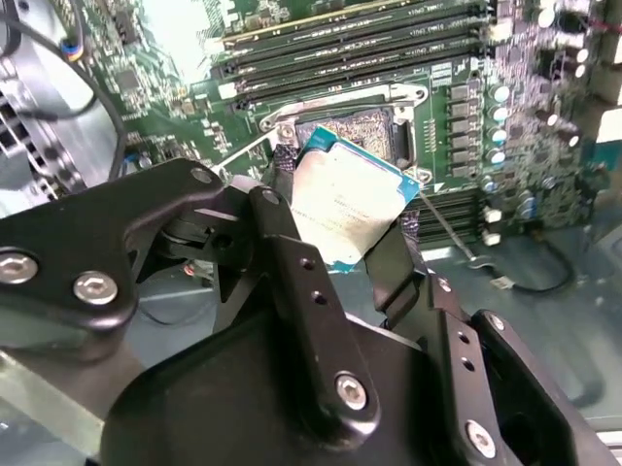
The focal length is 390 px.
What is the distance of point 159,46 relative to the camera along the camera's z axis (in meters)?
0.217

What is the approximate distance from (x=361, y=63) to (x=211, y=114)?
0.095 m

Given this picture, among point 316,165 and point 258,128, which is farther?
point 258,128

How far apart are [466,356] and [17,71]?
0.296 meters

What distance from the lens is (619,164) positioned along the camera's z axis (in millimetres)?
233

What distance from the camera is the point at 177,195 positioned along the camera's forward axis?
9.1 centimetres

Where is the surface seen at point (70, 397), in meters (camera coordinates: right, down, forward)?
(-0.035, 0.024, 0.055)

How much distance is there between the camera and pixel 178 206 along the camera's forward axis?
3.54 inches

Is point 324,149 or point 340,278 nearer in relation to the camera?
point 324,149

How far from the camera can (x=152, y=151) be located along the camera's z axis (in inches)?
9.99

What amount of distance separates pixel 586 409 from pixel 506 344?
0.382 feet

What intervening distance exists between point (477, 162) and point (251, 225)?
0.199 metres

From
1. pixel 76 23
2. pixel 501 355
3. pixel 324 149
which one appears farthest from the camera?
pixel 76 23

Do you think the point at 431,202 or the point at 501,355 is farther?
the point at 431,202

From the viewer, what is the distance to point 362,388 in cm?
6.3

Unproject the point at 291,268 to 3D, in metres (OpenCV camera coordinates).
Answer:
(-0.004, 0.008, 0.081)

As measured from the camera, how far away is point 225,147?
0.251 meters

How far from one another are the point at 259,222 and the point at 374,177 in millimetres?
56

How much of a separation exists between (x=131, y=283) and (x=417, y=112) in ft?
0.689

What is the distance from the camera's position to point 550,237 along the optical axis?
0.905ft

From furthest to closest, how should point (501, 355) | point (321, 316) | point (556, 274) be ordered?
point (556, 274) → point (501, 355) → point (321, 316)

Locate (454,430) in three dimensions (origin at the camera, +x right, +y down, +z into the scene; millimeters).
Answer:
(25, 34, 65)

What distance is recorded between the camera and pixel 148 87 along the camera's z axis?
0.756 ft
